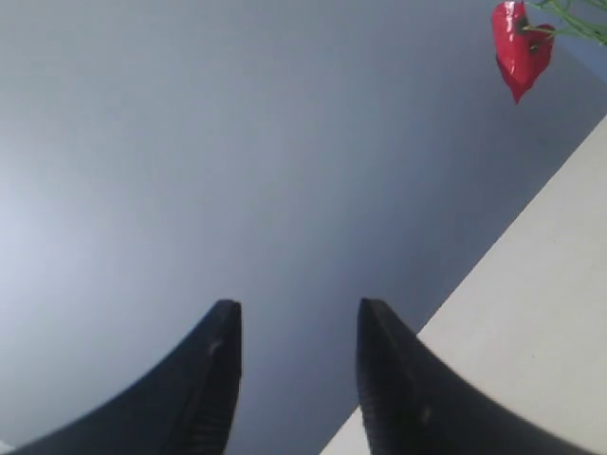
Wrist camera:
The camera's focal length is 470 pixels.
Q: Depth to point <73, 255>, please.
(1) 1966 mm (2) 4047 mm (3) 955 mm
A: 3
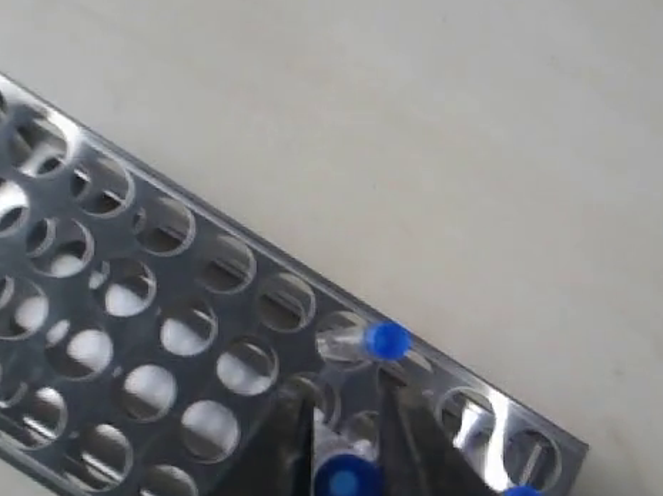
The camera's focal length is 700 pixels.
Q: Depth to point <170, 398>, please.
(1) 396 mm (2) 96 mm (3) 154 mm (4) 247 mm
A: 4
